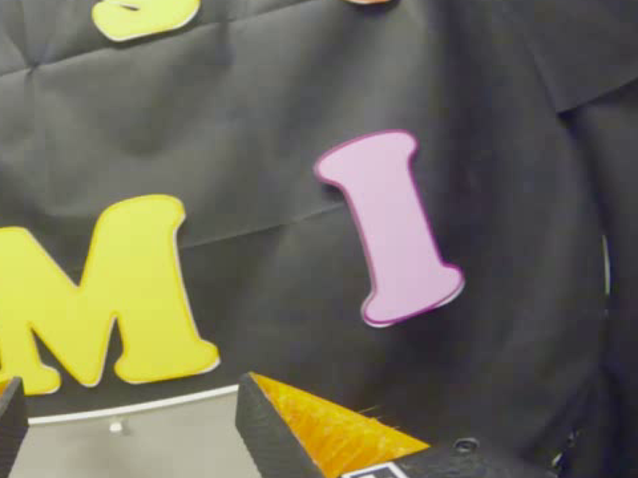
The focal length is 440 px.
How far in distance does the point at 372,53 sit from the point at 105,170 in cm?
48.5

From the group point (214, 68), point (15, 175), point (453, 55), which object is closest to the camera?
point (15, 175)

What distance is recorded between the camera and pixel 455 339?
658 mm

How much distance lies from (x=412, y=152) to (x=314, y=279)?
0.858ft

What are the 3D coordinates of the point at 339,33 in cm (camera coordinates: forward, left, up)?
(63.7, -6.5, 37.5)

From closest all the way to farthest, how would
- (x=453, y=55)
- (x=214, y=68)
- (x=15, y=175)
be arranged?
(x=15, y=175) → (x=214, y=68) → (x=453, y=55)

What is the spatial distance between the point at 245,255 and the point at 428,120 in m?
0.377

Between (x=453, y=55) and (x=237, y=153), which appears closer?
(x=237, y=153)

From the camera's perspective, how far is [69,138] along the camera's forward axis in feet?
1.738

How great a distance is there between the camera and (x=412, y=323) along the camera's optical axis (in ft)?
2.052

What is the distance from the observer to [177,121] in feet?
1.902

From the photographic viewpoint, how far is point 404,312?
0.612m

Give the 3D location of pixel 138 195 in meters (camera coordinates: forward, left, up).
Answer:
(0.551, 0.252, 0.069)

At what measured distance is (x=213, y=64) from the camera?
0.599 m

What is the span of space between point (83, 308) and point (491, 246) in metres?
0.648

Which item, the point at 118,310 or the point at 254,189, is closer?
the point at 118,310

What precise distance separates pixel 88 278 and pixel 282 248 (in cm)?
27.7

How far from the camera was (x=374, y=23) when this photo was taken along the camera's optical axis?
64.9cm

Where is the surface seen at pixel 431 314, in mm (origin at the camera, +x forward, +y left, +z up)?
(636, -184, -129)

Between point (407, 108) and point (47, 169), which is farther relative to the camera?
point (407, 108)

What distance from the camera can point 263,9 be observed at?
62.1 cm

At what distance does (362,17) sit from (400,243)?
0.427 meters

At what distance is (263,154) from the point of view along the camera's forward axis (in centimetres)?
60.5
